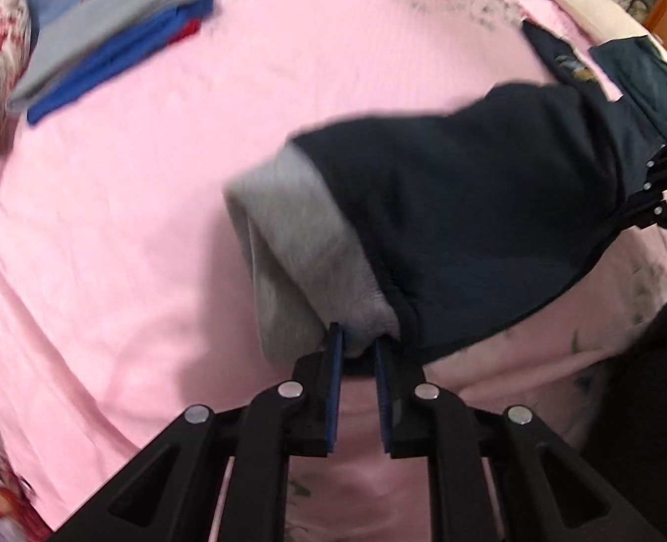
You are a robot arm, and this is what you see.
Tell me how far into the scene the surface at (x=394, y=362) sits, measured from the camera. Answer in a sentence.
The camera is 9.3 cm from the surface at (x=394, y=362).
Is the separation between the surface at (x=107, y=173) and the camera under 10 cm?
No.
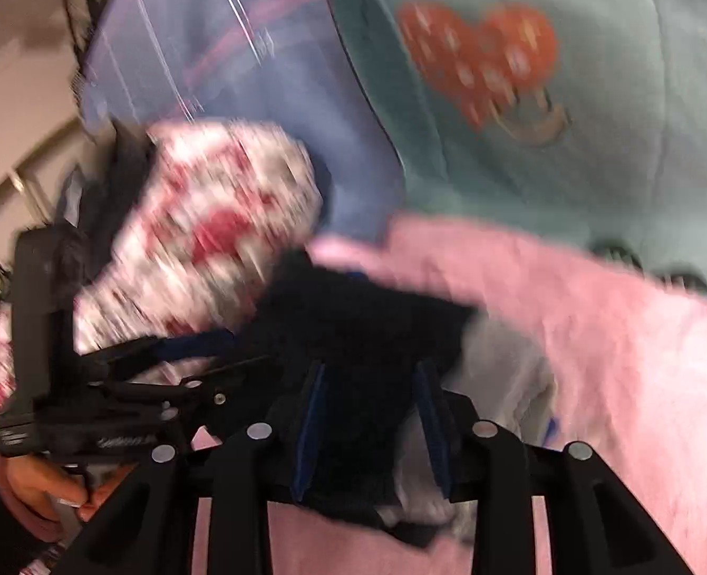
Tell me how far into the scene the surface at (x=596, y=289) sits, measured from the camera. Answer in a sentence.
The camera is 23.5 cm from the surface at (x=596, y=289).
Is the separation between the surface at (x=504, y=191) and the camera under 15 cm?
No.
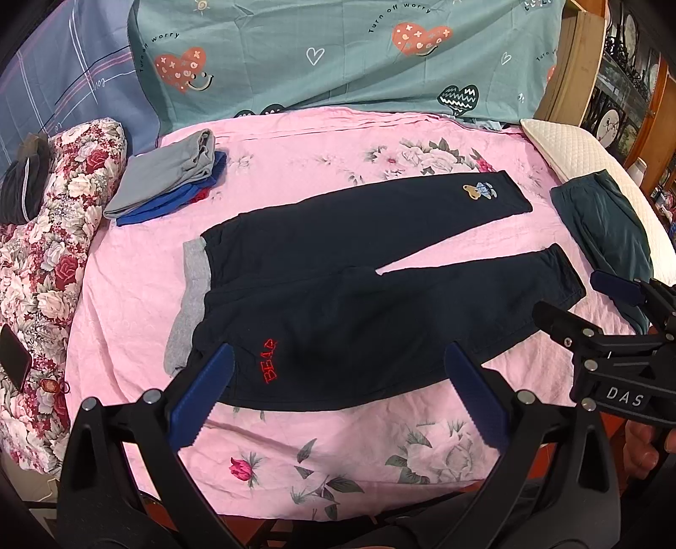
Tell me how far into the scene the surface at (x=308, y=486) sits, measured from the camera. Answer in a sentence.
The camera is 20.0 cm from the surface at (x=308, y=486).
Is the separation between the surface at (x=325, y=165) and the camera under 20 cm?
No.
